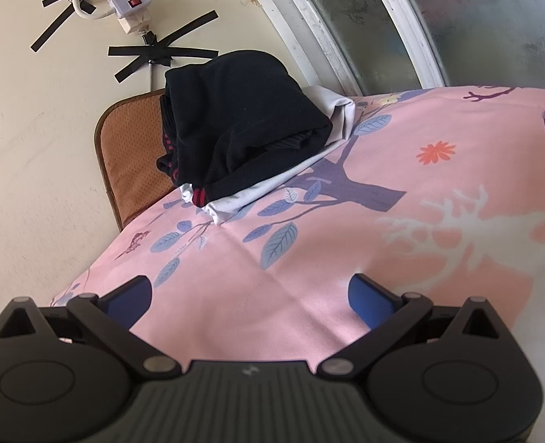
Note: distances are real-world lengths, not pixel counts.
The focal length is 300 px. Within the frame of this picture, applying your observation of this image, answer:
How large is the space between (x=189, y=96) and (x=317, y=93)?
164 millimetres

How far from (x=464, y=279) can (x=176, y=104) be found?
0.370 metres

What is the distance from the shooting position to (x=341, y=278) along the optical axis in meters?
0.176

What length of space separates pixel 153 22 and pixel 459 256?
605mm

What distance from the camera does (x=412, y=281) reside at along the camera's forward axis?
0.147 meters

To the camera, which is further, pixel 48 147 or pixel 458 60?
pixel 48 147

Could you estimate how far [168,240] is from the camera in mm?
359

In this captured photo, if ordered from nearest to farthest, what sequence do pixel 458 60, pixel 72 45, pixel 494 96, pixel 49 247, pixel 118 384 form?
pixel 118 384
pixel 494 96
pixel 458 60
pixel 72 45
pixel 49 247

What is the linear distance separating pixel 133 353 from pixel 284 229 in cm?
19.5

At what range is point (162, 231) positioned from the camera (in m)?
0.390

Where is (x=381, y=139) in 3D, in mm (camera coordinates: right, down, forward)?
(110, -80, 282)

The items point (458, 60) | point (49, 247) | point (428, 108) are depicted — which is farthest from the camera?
point (49, 247)

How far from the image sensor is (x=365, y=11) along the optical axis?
43.0 centimetres

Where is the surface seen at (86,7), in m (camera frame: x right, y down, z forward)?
(-0.341, -0.400, 0.378)

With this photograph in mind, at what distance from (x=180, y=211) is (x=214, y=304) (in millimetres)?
233

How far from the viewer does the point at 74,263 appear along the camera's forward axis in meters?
0.493

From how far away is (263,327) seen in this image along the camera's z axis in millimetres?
176

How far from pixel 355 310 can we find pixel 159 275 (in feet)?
0.735

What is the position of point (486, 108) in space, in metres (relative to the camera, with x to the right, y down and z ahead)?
(0.205, -0.103, 0.219)

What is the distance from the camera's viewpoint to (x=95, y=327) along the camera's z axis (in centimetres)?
6.8

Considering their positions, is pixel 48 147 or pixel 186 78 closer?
pixel 186 78

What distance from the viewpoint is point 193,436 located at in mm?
40

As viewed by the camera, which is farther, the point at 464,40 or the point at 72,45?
the point at 72,45
